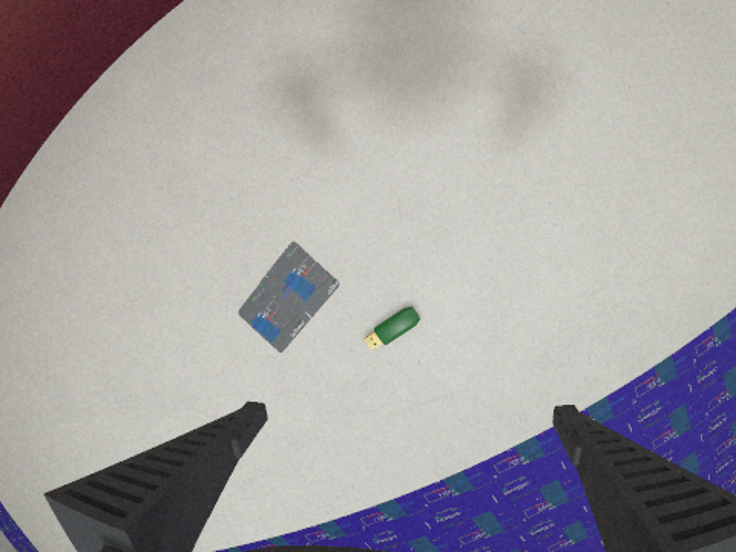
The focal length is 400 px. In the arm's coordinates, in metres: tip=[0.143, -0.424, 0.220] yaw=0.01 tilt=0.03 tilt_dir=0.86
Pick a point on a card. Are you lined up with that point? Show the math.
Card: pixel (287, 296)
Spot straight below the gripper: (418, 288)
Error right in the picture ≈ -0.111 m
Error up in the picture ≈ -0.006 m
Picture right, in the arm's axes = (cos(yaw), sin(yaw)) = (cos(0.01), sin(0.01)) = (1.000, 0.010)
Picture up, in the arm's axes = (-sin(yaw), cos(yaw)) = (-0.010, 1.000)
Move = error right × picture right + error up × picture up = -0.111 × (1.000, 0.010) + (-0.006) × (-0.010, 1.000) = (-0.111, -0.007) m
New position = tip + move = (0.143, -0.424) + (-0.111, -0.007) = (0.032, -0.431) m
Distance to move = √((-0.111)² + (-0.007)²) = 0.111 m
Lined up (within 0.02 m)? 0.111 ≥ 0.02, so no
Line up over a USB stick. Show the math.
USB stick: pixel (393, 327)
Spot straight below the gripper: (418, 288)
Error right in the picture ≈ -0.021 m
Error up in the picture ≈ -0.030 m
Picture right, in the arm's axes = (cos(yaw), sin(yaw)) = (cos(0.01), sin(0.01)) = (1.000, 0.010)
Picture up, in the arm's axes = (-sin(yaw), cos(yaw)) = (-0.010, 1.000)
Move = error right × picture right + error up × picture up = -0.021 × (1.000, 0.010) + (-0.030) × (-0.010, 1.000) = (-0.021, -0.030) m
New position = tip + move = (0.143, -0.424) + (-0.021, -0.030) = (0.122, -0.454) m
Distance to move = √((-0.021)² + (-0.030)²) = 0.037 m
Lined up already (within 0.02 m)? 0.037 ≥ 0.02, so no
